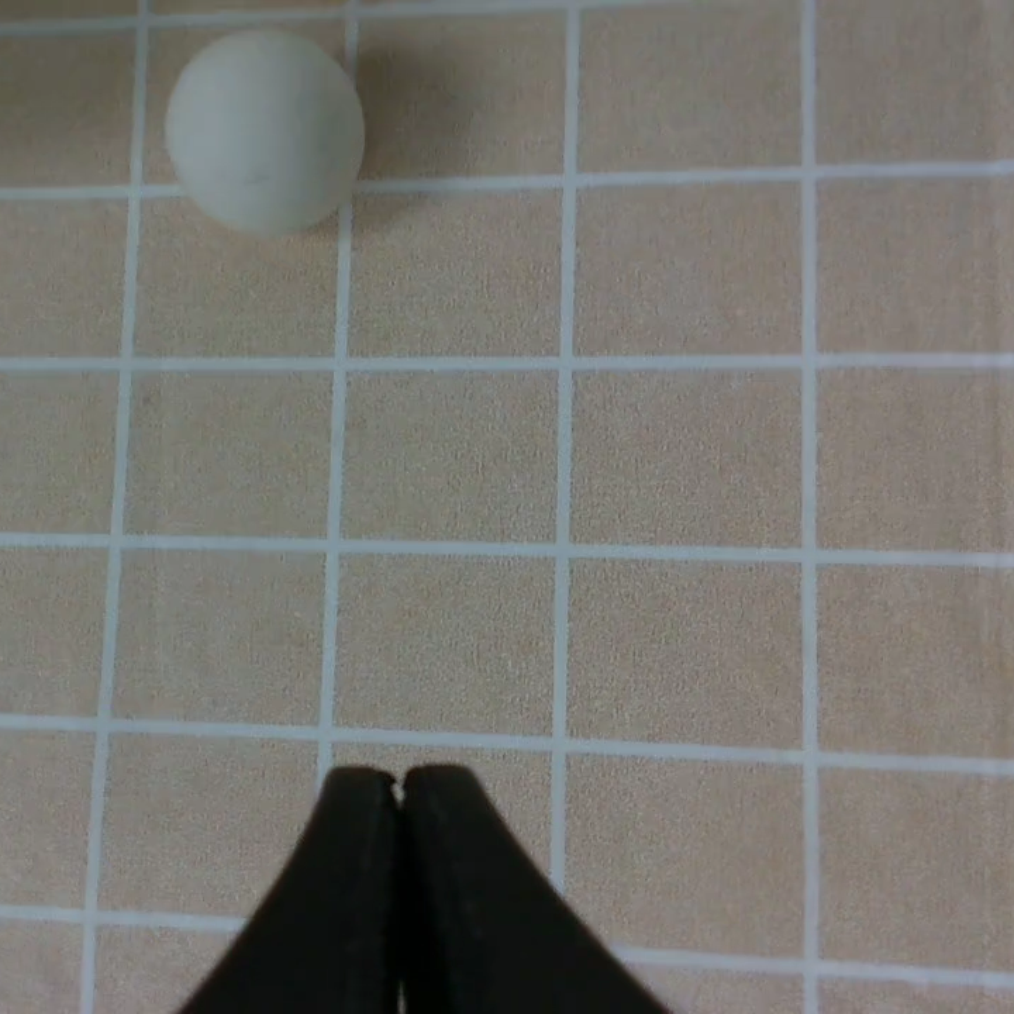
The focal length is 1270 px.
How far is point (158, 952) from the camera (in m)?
0.266
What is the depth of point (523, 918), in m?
0.087
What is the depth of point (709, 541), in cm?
25.8
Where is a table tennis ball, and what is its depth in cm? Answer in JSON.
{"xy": [262, 114], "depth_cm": 24.4}
